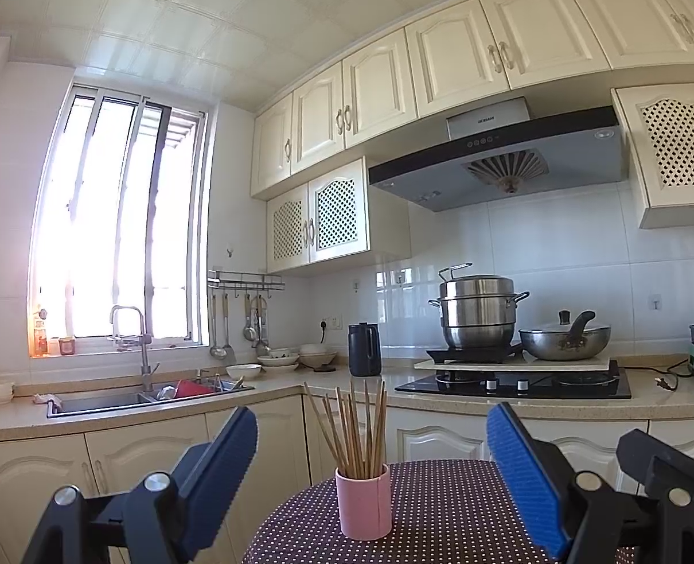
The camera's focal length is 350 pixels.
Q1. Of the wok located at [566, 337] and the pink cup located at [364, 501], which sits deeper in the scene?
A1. the wok

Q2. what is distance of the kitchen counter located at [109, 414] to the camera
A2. 83 cm

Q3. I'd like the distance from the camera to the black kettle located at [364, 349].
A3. 150 cm

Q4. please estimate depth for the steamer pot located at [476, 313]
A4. 113 cm

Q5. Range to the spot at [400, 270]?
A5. 179 cm

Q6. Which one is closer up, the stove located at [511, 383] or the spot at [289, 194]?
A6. the stove located at [511, 383]

